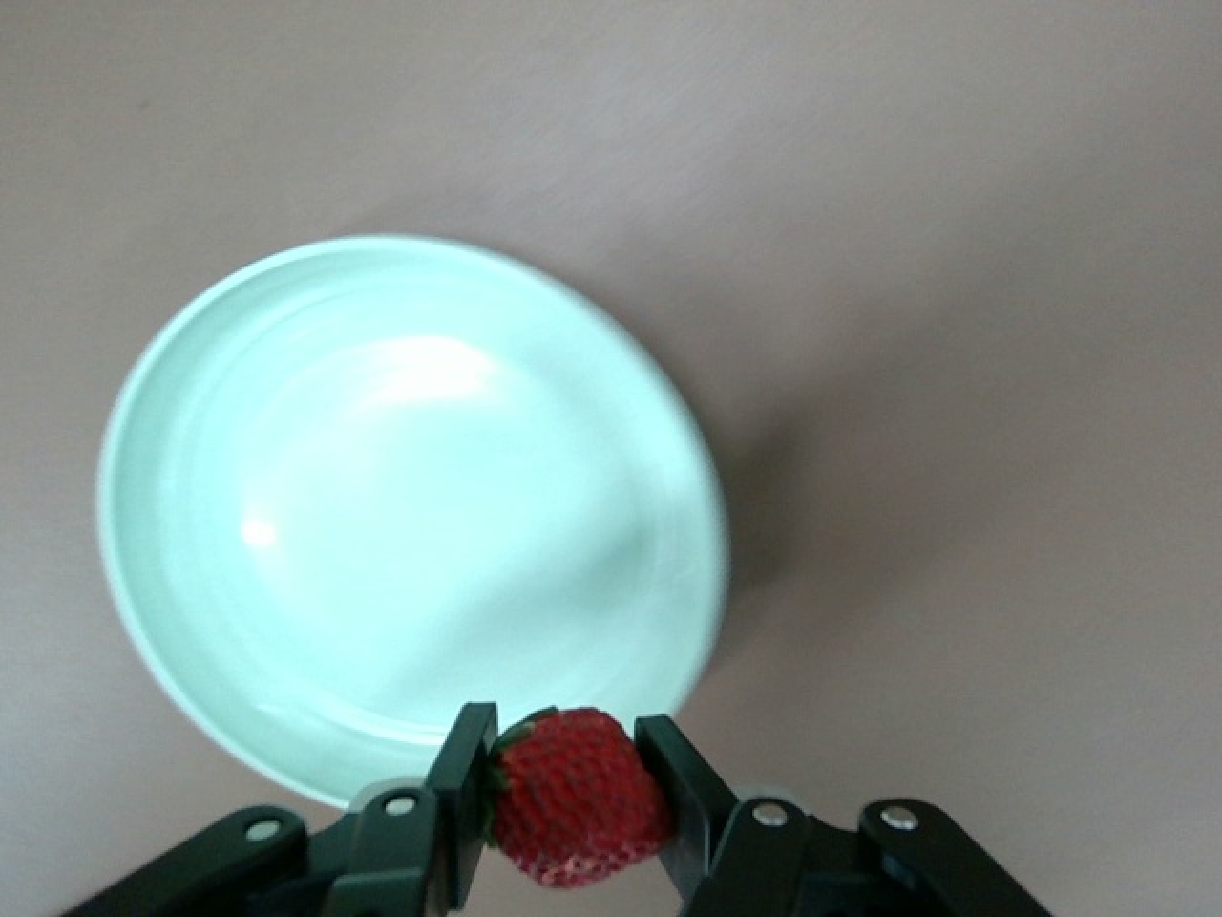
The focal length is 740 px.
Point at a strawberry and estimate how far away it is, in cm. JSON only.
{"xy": [575, 807], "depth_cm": 12.9}
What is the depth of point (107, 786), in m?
0.289
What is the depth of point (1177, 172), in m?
0.213
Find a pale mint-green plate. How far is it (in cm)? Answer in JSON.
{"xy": [405, 488], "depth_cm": 24.6}
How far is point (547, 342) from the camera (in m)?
0.227
